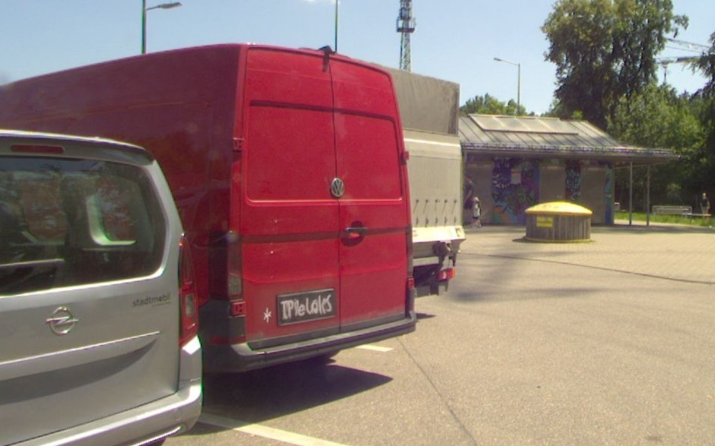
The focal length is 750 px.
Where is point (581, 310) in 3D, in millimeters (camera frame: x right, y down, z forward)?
(2982, 1126, 9694)

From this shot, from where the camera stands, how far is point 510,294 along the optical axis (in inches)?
449

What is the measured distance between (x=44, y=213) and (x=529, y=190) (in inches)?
1052

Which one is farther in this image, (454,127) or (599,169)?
(599,169)

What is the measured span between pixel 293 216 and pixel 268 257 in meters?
0.33

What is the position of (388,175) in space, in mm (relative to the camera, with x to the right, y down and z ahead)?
(256, -375, 6051)

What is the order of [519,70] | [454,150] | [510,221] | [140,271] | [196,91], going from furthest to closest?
[519,70]
[510,221]
[454,150]
[196,91]
[140,271]

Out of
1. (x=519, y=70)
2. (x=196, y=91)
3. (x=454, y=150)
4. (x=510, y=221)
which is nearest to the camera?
(x=196, y=91)

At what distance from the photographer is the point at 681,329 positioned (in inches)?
320

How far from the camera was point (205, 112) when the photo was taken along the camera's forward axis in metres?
5.26

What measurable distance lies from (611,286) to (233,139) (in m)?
8.89

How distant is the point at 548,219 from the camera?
2035 centimetres

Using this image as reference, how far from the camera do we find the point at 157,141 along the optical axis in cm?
559

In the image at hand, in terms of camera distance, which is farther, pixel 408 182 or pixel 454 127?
pixel 454 127

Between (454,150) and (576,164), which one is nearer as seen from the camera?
(454,150)

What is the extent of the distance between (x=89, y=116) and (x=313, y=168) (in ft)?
6.69

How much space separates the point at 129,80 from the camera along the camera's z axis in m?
5.93

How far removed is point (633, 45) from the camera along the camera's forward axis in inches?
2586

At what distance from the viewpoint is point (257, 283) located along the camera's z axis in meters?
5.12

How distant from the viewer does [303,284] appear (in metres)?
5.35

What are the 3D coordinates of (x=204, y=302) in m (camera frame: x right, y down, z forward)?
(-0.84, 0.42, 4.37)

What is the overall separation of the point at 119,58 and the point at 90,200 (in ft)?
8.37

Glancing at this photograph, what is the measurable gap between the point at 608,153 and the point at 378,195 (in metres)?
23.4
